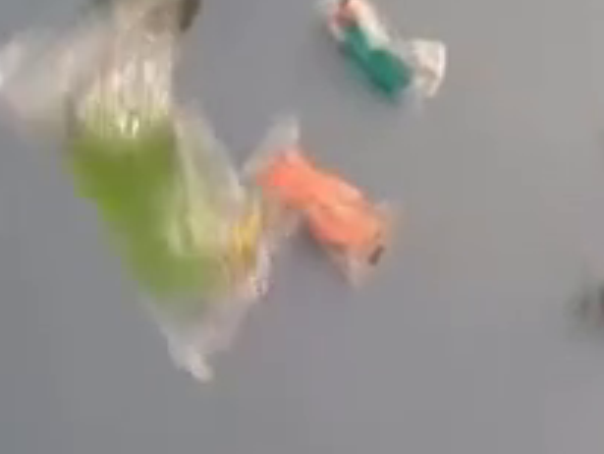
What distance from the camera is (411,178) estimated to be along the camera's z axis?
0.439 meters

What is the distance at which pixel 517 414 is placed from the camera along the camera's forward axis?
0.375 meters

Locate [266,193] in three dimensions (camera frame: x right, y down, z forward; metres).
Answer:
(-0.014, -0.012, 0.381)

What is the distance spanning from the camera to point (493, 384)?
380mm

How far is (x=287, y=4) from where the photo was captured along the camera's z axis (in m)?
0.479

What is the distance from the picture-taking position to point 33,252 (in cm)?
31.9

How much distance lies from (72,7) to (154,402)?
0.184 meters

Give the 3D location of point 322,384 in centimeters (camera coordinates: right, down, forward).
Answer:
(0.7, 5.7, 33.9)

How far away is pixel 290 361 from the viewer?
1.113 ft

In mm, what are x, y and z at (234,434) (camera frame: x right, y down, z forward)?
(-22, 68, 309)

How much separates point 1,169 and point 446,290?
183mm

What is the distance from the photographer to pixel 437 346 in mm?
379

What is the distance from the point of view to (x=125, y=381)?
0.302 meters

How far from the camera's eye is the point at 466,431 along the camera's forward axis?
357 millimetres
